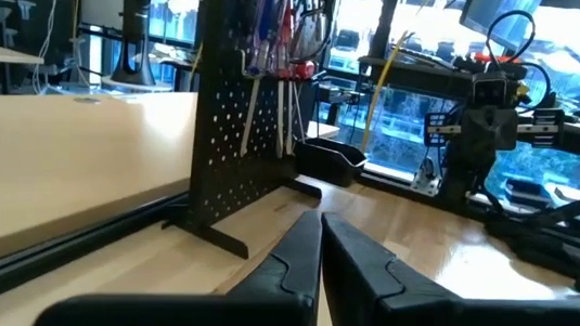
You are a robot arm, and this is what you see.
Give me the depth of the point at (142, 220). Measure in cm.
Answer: About 44.2 centimeters.
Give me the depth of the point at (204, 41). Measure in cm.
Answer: About 35.3 centimeters.
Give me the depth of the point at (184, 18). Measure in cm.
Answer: About 394.9 centimeters.
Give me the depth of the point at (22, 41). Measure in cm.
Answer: About 320.4 centimeters.
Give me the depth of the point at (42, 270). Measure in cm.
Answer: About 33.4 centimeters.
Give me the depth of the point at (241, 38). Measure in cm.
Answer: About 38.0 centimeters.
